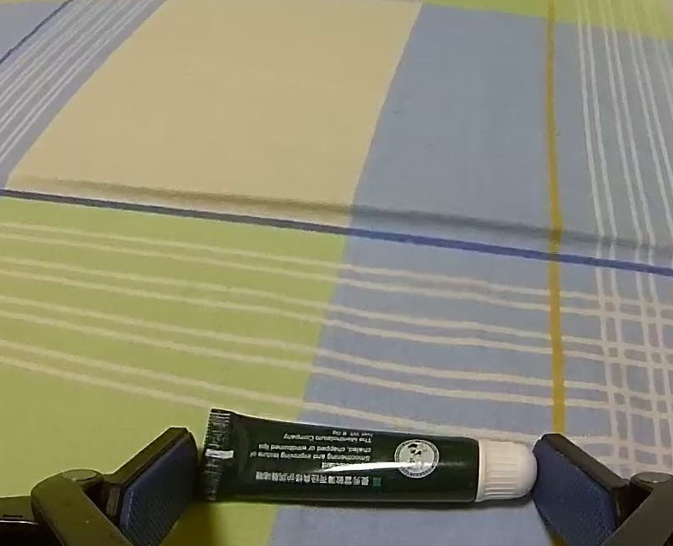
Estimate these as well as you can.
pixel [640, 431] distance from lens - 15.8 cm
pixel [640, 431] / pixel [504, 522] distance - 5.0 cm
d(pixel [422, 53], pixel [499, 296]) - 14.5 cm
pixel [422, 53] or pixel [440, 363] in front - pixel [440, 363]
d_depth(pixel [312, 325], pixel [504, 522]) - 4.7 cm
